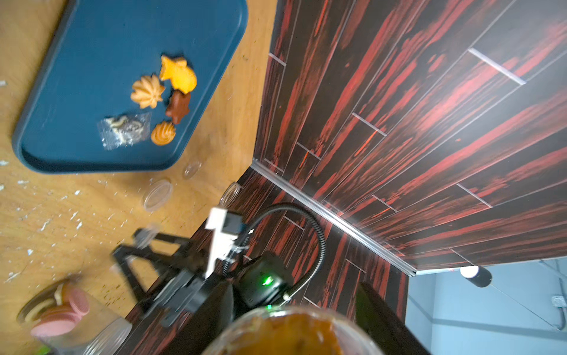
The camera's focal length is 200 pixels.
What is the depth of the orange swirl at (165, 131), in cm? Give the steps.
True span ≈ 4.1 cm
Opposite edges: (154, 143), (172, 124)
Span in pixels = √((172 − 154)² + (143 − 124)²) = 26 px
Distance from the camera = focal length × true span / span in pixels = 200 × 4.1 / 26 = 31.5 cm
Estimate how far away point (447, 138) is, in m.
0.474
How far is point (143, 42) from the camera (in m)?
0.231
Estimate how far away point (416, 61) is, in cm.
40.4
